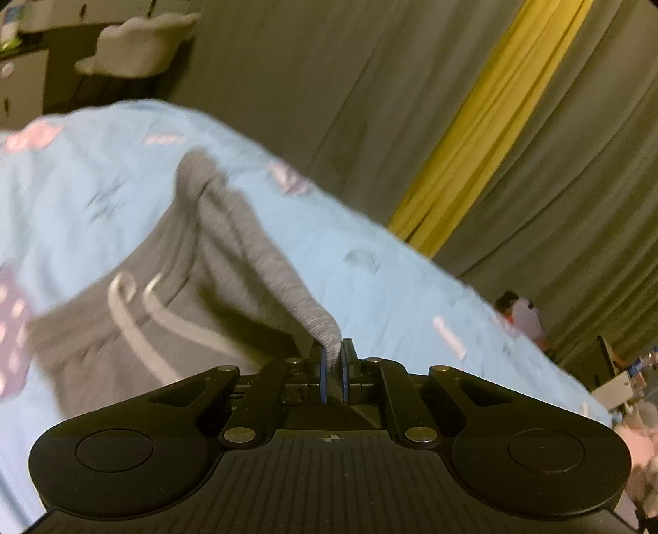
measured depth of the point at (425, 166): 114.7cm
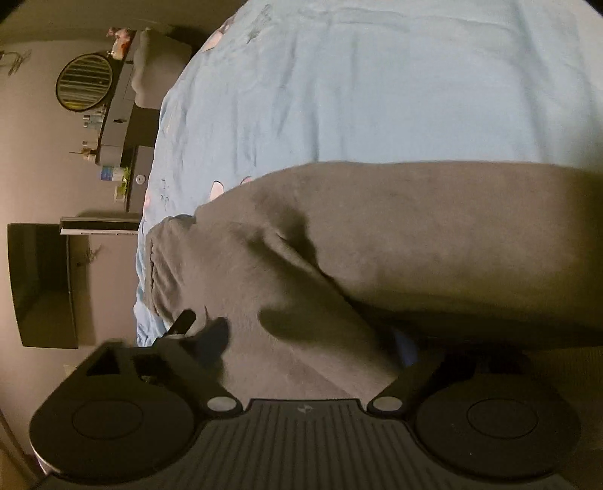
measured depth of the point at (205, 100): 37.1cm
